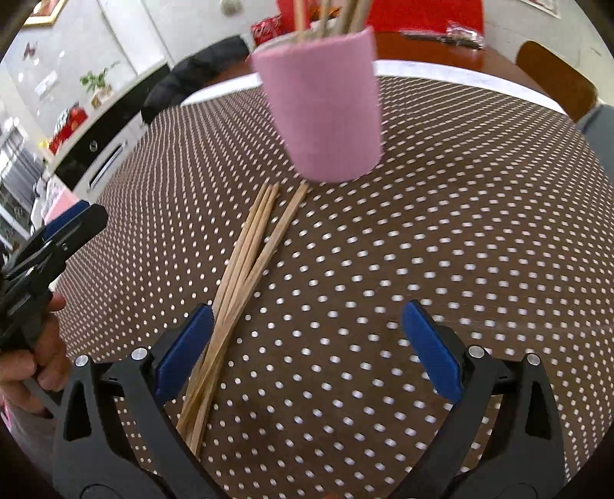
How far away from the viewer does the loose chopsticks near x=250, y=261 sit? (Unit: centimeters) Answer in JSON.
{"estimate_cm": 16.0}
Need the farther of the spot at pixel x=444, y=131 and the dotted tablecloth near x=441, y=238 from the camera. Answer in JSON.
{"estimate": "spot at pixel x=444, y=131"}
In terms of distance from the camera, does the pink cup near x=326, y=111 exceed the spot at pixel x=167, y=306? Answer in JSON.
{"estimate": false}
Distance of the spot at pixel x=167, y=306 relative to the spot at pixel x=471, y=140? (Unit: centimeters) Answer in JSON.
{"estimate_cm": 30.8}
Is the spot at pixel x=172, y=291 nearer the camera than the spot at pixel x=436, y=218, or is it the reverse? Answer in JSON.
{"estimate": "spot at pixel x=436, y=218"}
